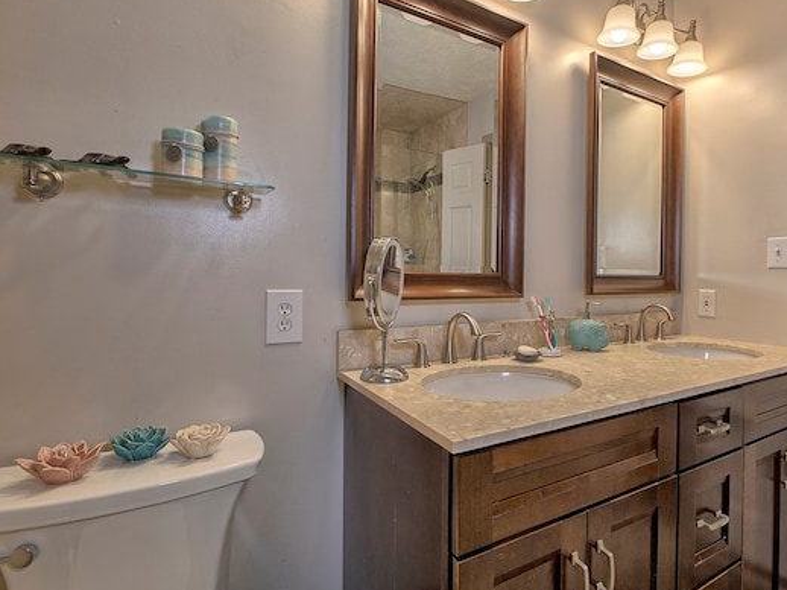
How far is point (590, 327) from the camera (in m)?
1.423
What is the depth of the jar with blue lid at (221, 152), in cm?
91.6
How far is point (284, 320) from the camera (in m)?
1.021
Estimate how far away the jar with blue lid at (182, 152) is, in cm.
86.8
